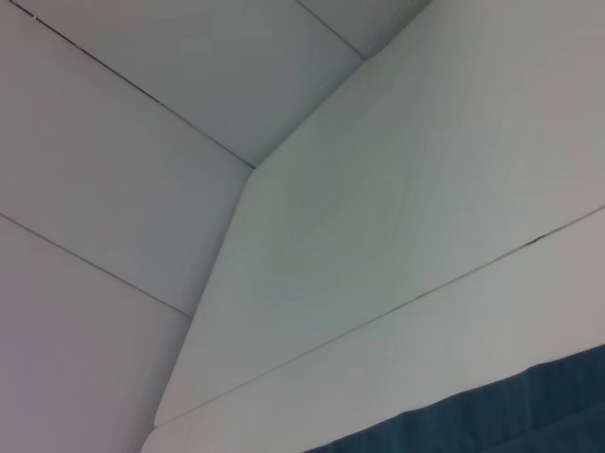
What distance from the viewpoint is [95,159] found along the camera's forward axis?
1.049m

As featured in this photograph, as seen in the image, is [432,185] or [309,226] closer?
[432,185]

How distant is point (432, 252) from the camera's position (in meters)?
0.512

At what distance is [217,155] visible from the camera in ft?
3.956

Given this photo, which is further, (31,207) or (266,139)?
(266,139)

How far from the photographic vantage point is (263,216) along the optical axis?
1021mm

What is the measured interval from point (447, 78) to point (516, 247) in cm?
33.0

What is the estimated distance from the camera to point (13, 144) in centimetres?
97.3

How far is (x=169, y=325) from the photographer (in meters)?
1.022

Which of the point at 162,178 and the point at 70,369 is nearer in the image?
the point at 70,369

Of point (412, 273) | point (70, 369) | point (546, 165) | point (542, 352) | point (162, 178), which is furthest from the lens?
point (162, 178)

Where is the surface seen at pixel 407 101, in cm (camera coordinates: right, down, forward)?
(13.1, -16.9, 75.5)

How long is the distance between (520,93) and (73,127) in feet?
2.633

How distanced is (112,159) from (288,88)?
35.3cm

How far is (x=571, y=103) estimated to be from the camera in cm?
46.5

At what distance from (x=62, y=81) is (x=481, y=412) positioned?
96.8cm

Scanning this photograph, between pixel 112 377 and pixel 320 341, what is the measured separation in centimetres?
48.9

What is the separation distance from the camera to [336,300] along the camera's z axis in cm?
61.5

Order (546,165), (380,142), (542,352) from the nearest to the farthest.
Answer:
1. (542,352)
2. (546,165)
3. (380,142)

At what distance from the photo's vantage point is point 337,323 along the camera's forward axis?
58.5cm

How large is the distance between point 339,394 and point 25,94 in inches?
32.21

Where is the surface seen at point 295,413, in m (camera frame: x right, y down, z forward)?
(-0.012, 0.179, 0.558)

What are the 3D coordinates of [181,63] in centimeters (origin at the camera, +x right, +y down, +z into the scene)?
(-23.6, -30.9, 107.0)
